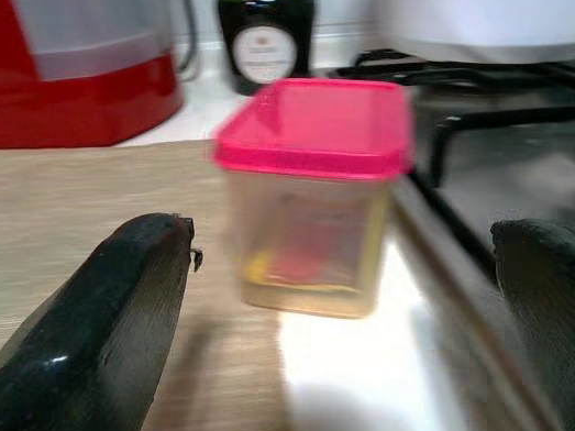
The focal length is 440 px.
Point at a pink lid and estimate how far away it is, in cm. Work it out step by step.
Pixel: (361, 130)
Opposite edges: (227, 123), (412, 133)
Span in pixels = √((412 − 227)² + (133 − 123)²) = 185 px
Physical span ≈ 6.3 cm
Depth = focal length × physical span / span in pixels = 440 × 6.3 / 185 = 15.0 cm
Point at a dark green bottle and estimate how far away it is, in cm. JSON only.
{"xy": [265, 1], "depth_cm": 40.1}
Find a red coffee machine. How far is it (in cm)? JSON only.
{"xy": [65, 58], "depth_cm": 30.6}
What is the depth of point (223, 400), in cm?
12.7
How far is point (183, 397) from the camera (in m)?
0.13
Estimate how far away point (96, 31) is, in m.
0.31
